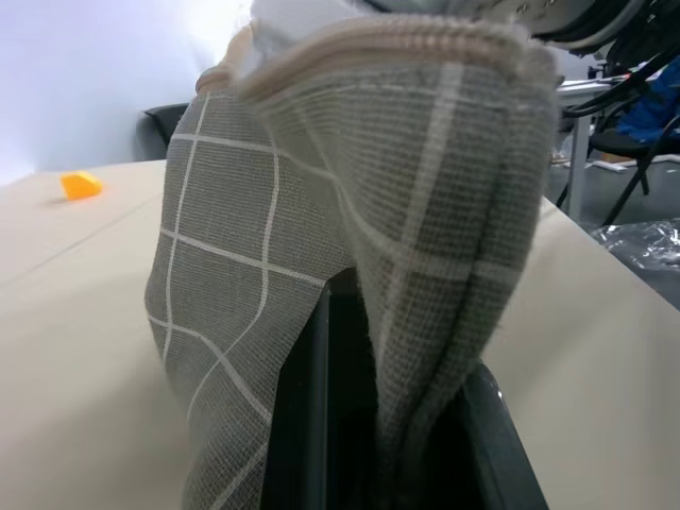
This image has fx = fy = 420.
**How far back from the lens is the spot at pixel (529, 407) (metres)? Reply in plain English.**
The depth of the spot at pixel (529, 407) is 0.141 m.

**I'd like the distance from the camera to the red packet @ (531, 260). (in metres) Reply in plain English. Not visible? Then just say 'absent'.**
absent

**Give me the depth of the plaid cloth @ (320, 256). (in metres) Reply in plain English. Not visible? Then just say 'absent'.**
Seen from the camera, the plaid cloth @ (320, 256) lies at a depth of 0.097 m.

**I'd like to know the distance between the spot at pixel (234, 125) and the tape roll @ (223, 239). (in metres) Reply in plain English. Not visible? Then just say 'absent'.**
absent

